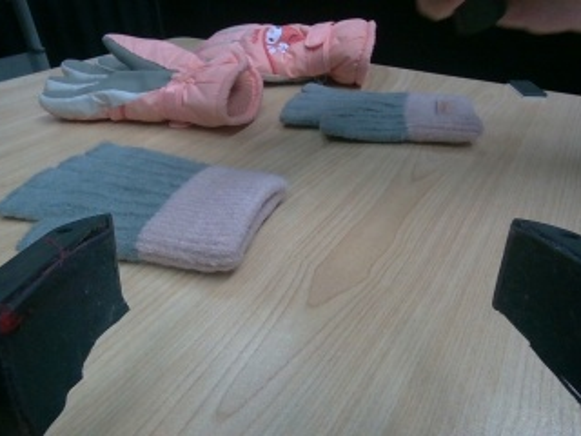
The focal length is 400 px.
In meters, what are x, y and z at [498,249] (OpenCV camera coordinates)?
(0.104, 0.016, 0.203)

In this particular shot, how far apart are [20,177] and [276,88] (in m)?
0.252

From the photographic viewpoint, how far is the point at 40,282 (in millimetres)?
65

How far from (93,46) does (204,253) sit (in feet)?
3.219

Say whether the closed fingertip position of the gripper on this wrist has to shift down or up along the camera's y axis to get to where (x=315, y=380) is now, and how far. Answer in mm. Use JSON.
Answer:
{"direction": "down", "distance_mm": 51}

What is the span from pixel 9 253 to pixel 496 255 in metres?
0.248

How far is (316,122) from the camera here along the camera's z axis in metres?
0.321

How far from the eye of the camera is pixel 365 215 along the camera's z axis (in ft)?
0.744

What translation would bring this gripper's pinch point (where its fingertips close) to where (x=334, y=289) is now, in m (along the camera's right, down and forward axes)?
(0.016, 0.025, 0.066)

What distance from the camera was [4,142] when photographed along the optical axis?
30.7cm

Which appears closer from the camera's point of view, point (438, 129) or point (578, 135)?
point (438, 129)

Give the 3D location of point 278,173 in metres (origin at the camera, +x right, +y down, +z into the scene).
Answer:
(-0.008, -0.030, 0.265)

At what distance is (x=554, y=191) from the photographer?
24.7cm

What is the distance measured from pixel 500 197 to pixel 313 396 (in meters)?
0.174

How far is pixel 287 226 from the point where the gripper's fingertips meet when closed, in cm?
10.4

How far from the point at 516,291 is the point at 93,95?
33.7cm

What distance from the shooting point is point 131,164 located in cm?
25.6

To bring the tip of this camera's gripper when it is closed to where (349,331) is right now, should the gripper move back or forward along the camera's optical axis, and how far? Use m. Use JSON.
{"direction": "forward", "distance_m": 0.047}

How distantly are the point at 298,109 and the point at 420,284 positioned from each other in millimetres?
198

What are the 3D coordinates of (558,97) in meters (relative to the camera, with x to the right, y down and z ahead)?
(0.253, -0.114, 0.384)

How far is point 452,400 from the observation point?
13.8 cm

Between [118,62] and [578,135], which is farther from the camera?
[118,62]

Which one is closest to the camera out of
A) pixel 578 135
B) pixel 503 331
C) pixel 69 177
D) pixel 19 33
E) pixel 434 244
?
pixel 503 331

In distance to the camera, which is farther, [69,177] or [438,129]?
[438,129]

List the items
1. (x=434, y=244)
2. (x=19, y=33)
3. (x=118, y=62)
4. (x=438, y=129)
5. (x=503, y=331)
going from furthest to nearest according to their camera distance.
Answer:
1. (x=19, y=33)
2. (x=118, y=62)
3. (x=438, y=129)
4. (x=434, y=244)
5. (x=503, y=331)

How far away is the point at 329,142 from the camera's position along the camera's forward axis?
11.95 inches

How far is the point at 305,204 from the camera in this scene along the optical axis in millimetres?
236
